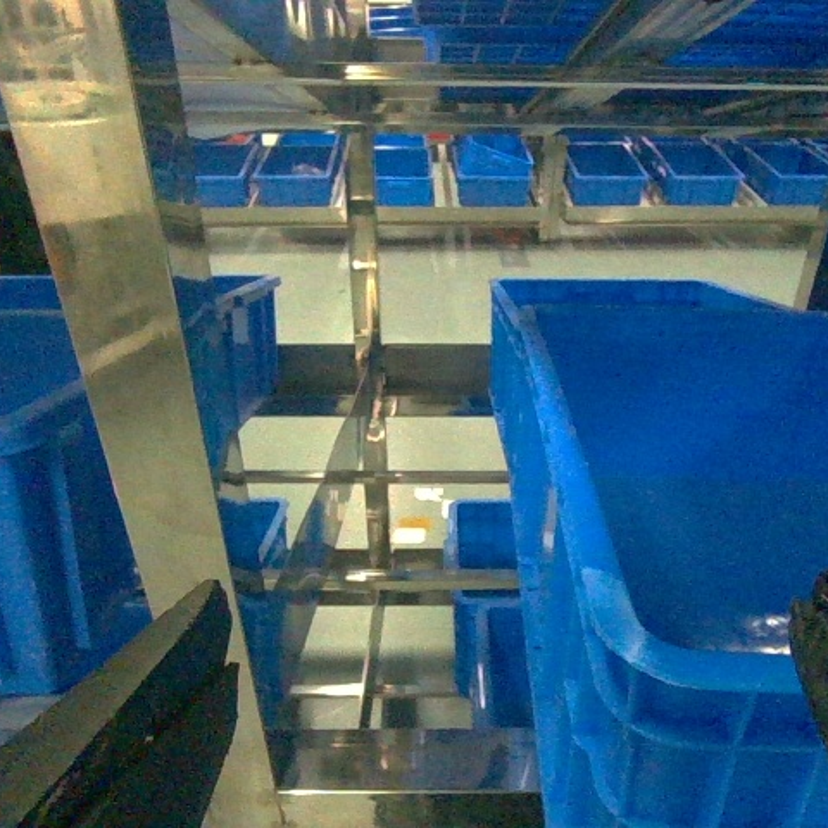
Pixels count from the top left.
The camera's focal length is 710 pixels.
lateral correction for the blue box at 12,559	left
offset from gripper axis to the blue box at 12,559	left: 24.1 centimeters / down: 17.7 centimeters
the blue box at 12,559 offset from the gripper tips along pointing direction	21.3 centimeters
